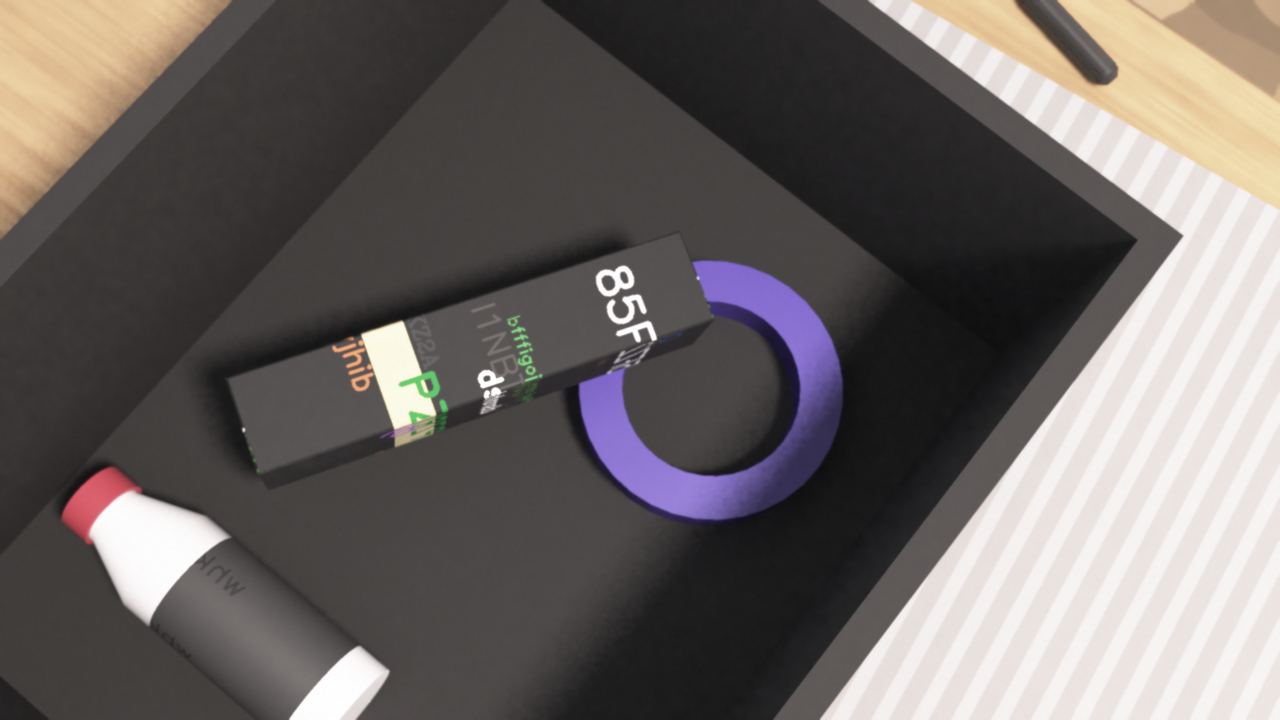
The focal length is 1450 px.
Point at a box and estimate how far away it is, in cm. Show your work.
Location: (468, 360)
Edges: (245, 434), (699, 281)
Span in pixels = sqrt((699 - 245)^2 + (434 - 281)^2) = 479 px
True span: about 18.4 cm
Distance from the camera = focal length * true span / span in pixels = 1450 * 18.4 / 479 = 55.7 cm
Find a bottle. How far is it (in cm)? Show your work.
Location: (222, 606)
Edges: (177, 651), (256, 557)
Span in pixels = sqrt((256 - 177)^2 + (651 - 557)^2) = 123 px
True span: about 4.7 cm
Distance from the camera = focal length * true span / span in pixels = 1450 * 4.7 / 123 = 55.4 cm
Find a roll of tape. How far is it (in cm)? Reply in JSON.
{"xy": [764, 479], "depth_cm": 60.8}
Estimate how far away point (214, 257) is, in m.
0.592
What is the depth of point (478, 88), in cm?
66.7
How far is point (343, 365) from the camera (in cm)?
54.8
